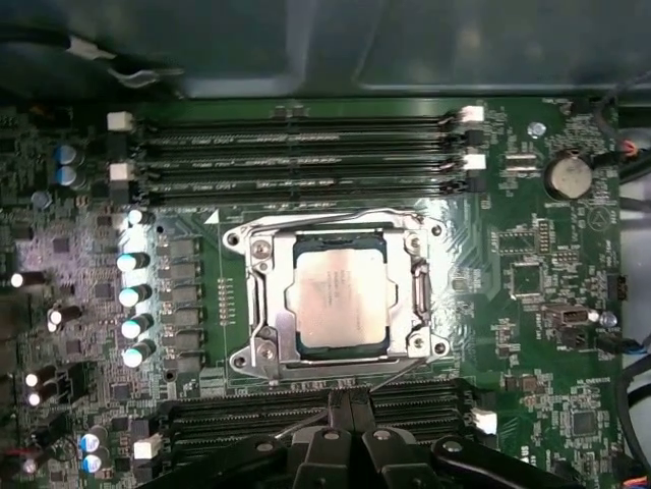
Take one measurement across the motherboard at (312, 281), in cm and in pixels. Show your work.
True size ≈ 14.5 cm
Edge pixels: (312, 100), (312, 414)
Size in pixels = 414 - 100 = 314 px
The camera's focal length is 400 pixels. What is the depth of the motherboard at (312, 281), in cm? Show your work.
Depth = focal length · true size / size in pixels = 400 · 14.5 / 314 = 18.5 cm
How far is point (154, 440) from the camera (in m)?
0.168
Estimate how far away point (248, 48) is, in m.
0.144
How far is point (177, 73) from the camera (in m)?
0.163
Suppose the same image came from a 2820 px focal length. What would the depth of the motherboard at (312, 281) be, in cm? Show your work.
Depth = focal length · true size / size in pixels = 2820 · 14.5 / 314 = 130.2 cm
